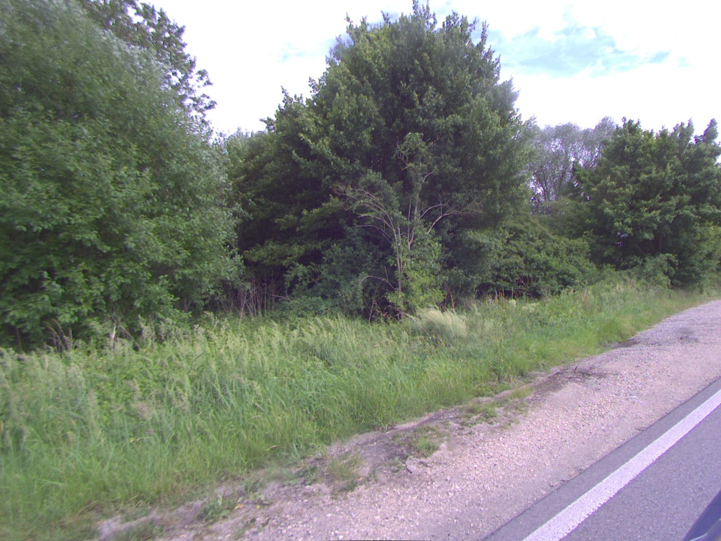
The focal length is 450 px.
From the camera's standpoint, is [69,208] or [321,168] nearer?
[69,208]

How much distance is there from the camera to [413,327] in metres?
8.97

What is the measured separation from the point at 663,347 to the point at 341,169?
8.87 metres

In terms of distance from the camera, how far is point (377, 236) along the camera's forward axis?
41.7 feet

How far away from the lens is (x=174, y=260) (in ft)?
27.1

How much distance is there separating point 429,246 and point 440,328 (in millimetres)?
4249

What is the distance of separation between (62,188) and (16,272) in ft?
4.78

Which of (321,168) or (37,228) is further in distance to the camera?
(321,168)

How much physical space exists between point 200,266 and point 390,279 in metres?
5.42

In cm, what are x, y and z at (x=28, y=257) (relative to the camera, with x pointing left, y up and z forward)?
(478, 19, 666)

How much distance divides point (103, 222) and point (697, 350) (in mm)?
10573

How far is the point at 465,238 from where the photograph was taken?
12537 millimetres

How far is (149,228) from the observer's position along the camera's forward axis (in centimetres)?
748

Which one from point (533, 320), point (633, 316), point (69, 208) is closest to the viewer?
point (69, 208)

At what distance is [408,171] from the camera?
1222cm

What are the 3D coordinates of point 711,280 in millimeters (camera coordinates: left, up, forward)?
(-22261, -627, 27491)

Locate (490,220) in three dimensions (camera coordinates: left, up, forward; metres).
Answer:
(-3.95, 1.45, 13.40)

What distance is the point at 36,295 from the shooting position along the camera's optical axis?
6.71 metres

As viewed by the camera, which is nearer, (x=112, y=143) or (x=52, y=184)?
(x=52, y=184)

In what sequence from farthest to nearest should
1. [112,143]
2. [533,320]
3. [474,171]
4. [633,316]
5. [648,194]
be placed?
[648,194]
[633,316]
[474,171]
[533,320]
[112,143]

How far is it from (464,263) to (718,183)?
61.8 feet

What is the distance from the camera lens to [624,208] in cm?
2303

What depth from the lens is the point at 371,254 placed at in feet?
42.5
